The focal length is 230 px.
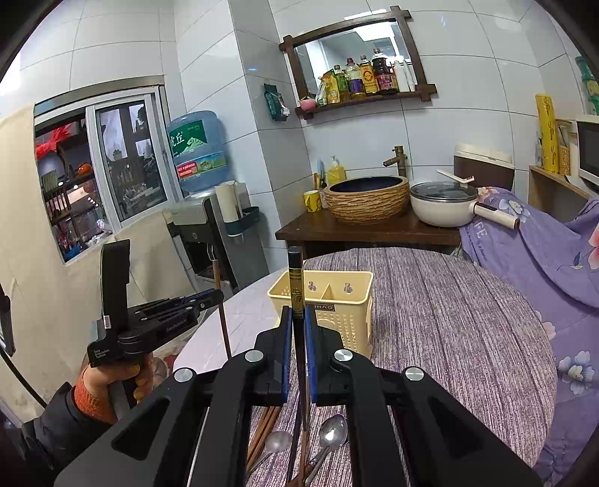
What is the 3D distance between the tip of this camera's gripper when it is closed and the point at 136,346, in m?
0.149

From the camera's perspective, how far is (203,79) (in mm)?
911

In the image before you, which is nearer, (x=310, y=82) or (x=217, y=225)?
(x=217, y=225)

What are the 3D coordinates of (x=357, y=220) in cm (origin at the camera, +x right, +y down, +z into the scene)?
(23.4, -12.7, 89.5)

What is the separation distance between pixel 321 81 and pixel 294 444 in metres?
1.378

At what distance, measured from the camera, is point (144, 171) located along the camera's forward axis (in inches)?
39.55

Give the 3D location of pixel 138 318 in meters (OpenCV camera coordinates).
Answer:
(-0.153, 0.063, 0.174)

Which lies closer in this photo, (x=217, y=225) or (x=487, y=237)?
(x=487, y=237)

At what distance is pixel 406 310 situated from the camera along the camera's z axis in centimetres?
43.0

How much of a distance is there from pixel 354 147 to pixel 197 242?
97.2 centimetres

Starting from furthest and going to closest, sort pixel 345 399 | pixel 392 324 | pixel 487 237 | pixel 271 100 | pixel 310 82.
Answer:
pixel 310 82, pixel 271 100, pixel 487 237, pixel 392 324, pixel 345 399

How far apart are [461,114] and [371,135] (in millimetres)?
508

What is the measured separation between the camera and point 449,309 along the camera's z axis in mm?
389

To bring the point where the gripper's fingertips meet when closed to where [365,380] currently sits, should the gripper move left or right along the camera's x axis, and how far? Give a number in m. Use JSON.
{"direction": "right", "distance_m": 0.020}

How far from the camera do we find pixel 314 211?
1.244 m

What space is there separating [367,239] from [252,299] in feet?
1.587

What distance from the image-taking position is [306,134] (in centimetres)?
123.6

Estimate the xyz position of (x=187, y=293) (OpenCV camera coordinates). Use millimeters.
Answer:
(-641, 233, 1202)

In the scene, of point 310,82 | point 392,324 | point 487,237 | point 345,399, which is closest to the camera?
point 345,399

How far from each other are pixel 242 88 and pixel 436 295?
1.105 meters

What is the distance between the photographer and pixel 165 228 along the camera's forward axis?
107.6 centimetres

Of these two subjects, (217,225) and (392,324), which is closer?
(392,324)

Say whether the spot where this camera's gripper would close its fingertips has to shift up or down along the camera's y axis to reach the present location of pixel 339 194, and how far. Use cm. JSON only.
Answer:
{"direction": "up", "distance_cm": 26.0}

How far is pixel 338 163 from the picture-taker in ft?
3.948

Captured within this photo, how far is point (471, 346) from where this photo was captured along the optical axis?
29.2 centimetres

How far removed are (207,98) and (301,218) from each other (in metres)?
0.850

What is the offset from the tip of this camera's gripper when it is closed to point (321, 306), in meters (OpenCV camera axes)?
(0.027, 0.033, 0.164)
